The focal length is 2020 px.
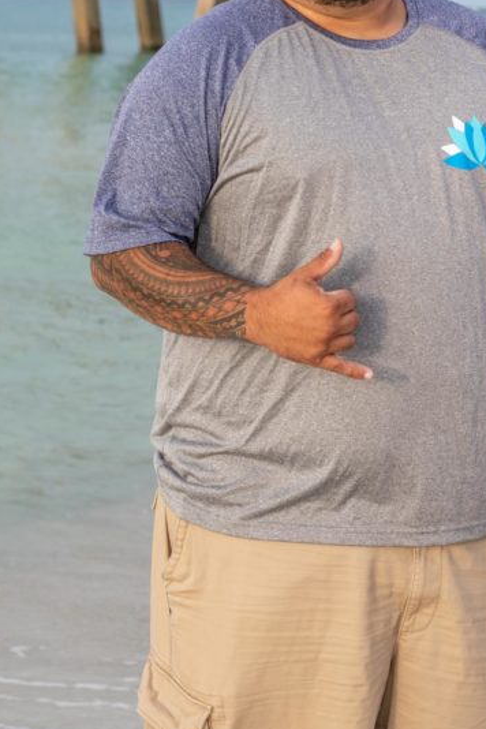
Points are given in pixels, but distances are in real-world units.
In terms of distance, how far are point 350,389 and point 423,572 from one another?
0.27 m

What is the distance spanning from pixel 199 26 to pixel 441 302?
0.50m

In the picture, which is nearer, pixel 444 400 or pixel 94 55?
pixel 444 400

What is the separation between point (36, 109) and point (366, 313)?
27582 mm

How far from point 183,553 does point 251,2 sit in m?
0.77

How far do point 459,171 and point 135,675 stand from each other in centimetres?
259

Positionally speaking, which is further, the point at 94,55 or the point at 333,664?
the point at 94,55

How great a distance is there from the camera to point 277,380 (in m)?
2.70

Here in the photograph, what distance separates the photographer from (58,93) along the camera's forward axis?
3420 cm

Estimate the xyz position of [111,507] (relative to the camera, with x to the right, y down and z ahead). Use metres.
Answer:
(-0.45, 0.49, 6.98)

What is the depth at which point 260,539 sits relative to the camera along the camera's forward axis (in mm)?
2723

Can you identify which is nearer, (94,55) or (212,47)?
(212,47)

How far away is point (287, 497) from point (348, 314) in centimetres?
28

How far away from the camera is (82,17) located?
4548cm

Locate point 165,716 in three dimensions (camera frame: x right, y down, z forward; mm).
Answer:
(-104, 478, 2795)

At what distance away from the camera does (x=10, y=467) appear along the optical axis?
775 cm

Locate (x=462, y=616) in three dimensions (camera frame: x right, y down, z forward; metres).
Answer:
(0.30, 0.34, 2.78)

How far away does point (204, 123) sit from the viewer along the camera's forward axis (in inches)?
106

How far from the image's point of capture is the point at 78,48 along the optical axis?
4619cm

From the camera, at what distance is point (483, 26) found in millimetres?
2855

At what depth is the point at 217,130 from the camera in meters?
2.72
